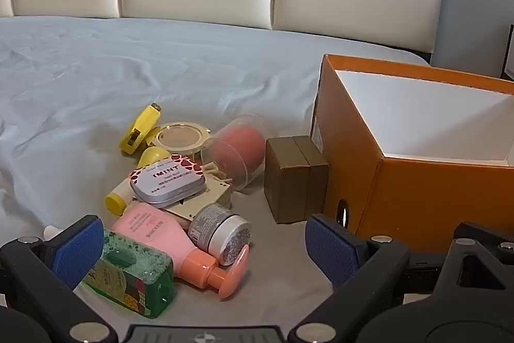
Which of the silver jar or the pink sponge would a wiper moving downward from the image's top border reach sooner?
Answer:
the pink sponge
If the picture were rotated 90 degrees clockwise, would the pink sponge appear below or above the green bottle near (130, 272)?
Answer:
below
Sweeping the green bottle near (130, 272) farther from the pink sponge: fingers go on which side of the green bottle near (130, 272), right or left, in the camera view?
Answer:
right
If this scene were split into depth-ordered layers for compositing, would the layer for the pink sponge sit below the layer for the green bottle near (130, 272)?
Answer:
yes
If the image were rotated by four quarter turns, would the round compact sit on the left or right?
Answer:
left
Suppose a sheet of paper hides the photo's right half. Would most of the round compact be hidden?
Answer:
no
